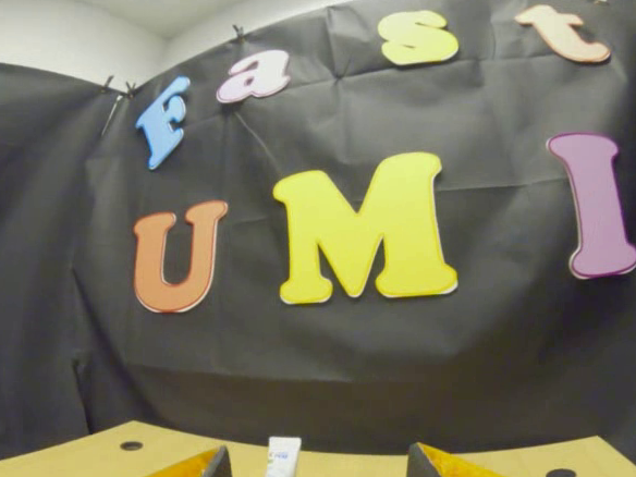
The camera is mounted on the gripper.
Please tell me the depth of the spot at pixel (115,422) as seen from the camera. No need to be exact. 79 centimetres.
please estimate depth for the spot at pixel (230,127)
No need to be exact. 95 centimetres.
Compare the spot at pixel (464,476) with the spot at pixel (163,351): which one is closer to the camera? The spot at pixel (464,476).
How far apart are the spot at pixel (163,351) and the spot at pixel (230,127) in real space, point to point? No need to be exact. 72 centimetres.
